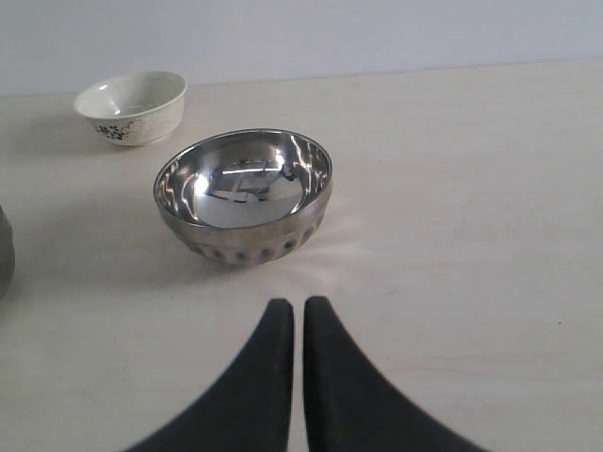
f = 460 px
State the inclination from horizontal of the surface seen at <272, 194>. roughly 17°
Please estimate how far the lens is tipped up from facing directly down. roughly 50°
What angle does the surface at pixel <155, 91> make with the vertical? roughly 33°
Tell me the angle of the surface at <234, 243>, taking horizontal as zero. roughly 80°
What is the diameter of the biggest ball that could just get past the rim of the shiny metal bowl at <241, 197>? roughly 4.7 inches
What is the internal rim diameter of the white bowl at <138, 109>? roughly 4.1 inches
